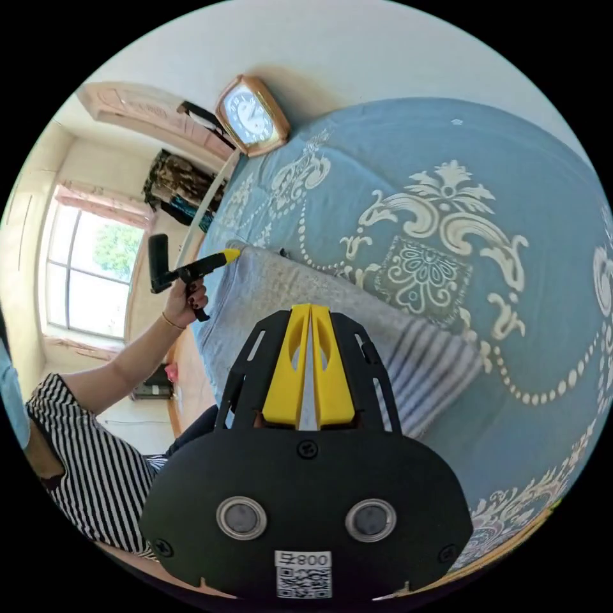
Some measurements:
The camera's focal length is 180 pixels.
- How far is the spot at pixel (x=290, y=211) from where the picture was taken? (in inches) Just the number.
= 15.1
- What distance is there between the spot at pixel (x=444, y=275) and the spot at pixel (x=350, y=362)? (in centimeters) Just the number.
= 18.4
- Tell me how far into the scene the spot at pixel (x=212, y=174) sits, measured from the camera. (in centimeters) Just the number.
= 145.4
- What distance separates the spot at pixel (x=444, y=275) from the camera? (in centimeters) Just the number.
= 17.4
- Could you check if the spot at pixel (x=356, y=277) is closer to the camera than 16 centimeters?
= No.
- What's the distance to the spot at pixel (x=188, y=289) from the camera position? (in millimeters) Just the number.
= 321
